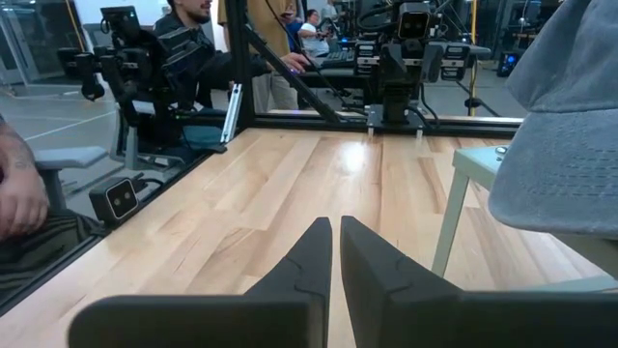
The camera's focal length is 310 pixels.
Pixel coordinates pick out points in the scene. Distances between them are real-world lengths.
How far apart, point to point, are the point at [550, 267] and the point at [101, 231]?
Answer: 0.521 m
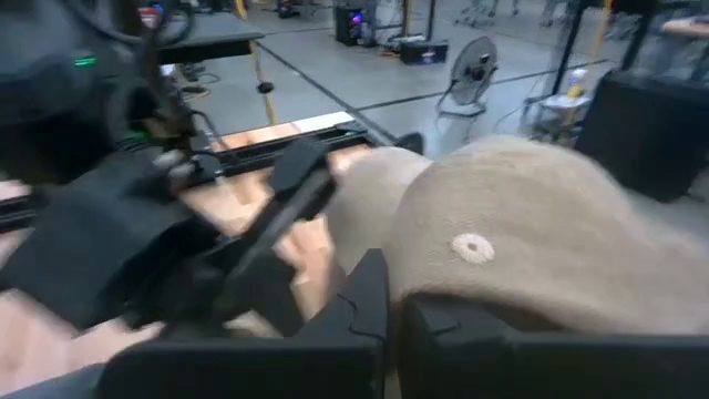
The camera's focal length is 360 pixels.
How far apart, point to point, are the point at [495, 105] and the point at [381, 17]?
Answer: 2.251 m
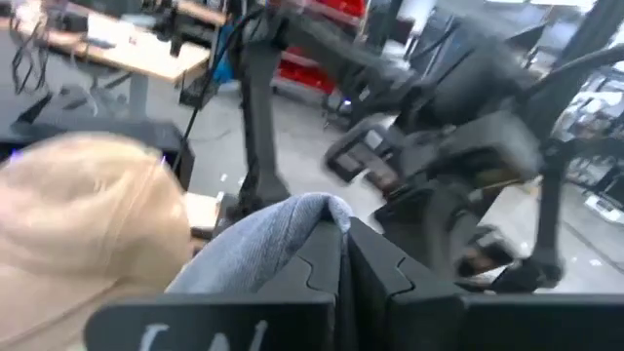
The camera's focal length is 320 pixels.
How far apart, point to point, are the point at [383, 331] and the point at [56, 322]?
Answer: 0.276 m
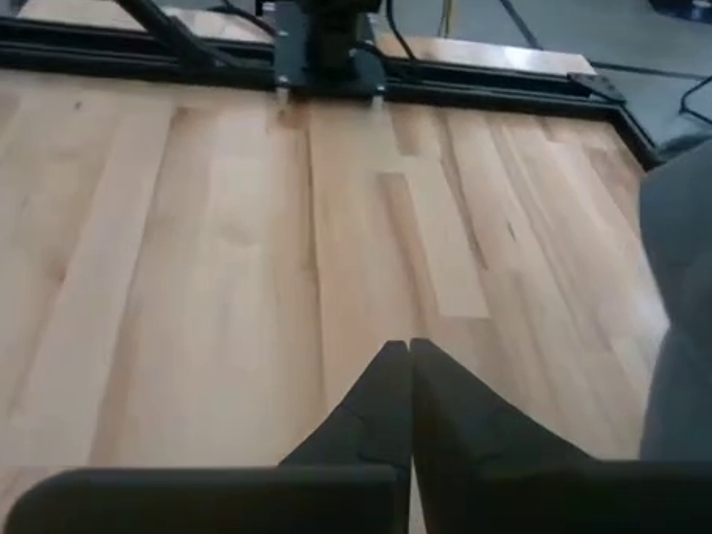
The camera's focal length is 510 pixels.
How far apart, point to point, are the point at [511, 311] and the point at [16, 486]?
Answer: 0.349 m
